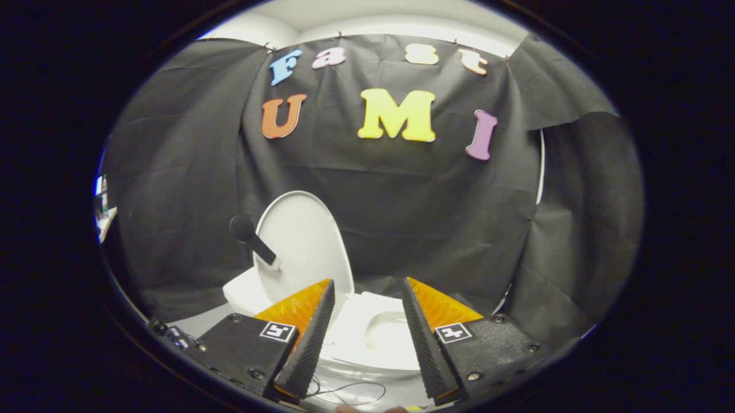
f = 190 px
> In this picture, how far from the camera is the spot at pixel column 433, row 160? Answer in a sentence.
The spot at pixel column 433, row 160 appears at a camera distance of 90.8 centimeters.
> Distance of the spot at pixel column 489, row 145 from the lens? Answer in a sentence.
The distance from the camera to the spot at pixel column 489, row 145 is 79.9 centimeters.
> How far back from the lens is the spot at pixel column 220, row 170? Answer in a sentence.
Along the camera's viewing axis, the spot at pixel column 220, row 170 is 92.7 centimeters out.
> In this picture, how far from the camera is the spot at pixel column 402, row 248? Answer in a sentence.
The distance between the lens and the spot at pixel column 402, row 248 is 109.1 centimeters.
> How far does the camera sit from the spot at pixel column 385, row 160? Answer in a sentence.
From where the picture was taken, the spot at pixel column 385, row 160 is about 96.3 centimeters away.
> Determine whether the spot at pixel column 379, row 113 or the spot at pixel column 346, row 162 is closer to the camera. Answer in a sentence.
Looking at the spot at pixel column 379, row 113 and the spot at pixel column 346, row 162, the camera sits closer to the spot at pixel column 379, row 113.
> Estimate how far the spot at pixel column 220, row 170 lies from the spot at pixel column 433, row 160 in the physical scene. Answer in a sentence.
The real-world distance between the spot at pixel column 433, row 160 and the spot at pixel column 220, row 170 is approximately 137.8 centimeters.
